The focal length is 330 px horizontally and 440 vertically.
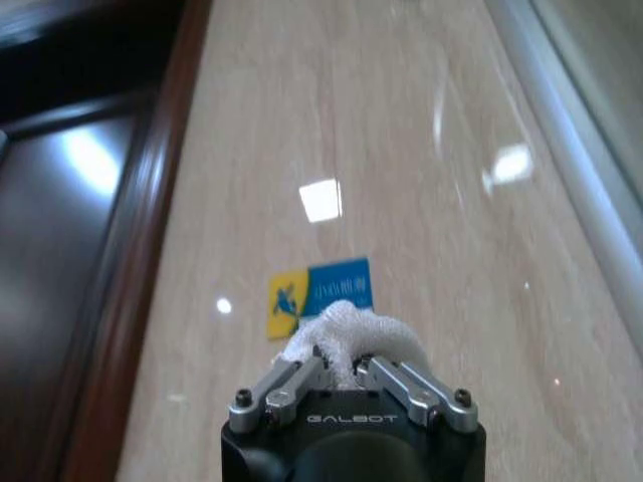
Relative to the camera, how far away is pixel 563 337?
0.310 m

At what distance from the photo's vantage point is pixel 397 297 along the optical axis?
1.168 ft

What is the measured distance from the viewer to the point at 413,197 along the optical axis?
0.400m

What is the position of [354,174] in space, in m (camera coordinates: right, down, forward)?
(0.036, -0.070, 0.434)

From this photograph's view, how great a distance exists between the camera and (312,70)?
1.735ft

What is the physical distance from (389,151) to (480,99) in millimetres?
135

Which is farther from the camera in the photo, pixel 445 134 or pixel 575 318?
pixel 445 134

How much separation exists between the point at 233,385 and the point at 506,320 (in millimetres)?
289

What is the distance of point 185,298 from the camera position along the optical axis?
41.1cm

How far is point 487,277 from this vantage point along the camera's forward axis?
1.132ft

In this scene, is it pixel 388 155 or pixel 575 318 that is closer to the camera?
pixel 575 318

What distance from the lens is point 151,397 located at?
1.214ft

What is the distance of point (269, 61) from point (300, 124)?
5.34 inches

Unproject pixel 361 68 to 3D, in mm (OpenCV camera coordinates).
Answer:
(53, -206, 510)

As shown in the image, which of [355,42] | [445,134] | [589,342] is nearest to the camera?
[589,342]

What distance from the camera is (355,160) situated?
443 mm

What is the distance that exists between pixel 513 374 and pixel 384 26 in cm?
43.7
